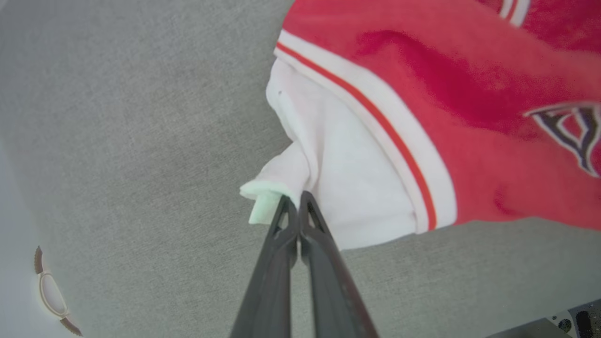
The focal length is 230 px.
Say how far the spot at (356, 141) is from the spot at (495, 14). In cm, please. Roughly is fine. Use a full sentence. A straight line from the spot at (356, 141) to the spot at (495, 14) would be 12 cm long.
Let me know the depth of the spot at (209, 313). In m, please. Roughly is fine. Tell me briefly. The spot at (209, 313) sits 0.20 m from the camera.
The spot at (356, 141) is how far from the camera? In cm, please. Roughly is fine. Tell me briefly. The spot at (356, 141) is at a depth of 15 cm.
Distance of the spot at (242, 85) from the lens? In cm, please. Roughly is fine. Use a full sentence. The camera is separated from the spot at (242, 85) by 17 cm.
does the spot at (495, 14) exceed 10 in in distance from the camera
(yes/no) No
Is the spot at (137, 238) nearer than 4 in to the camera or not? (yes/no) No
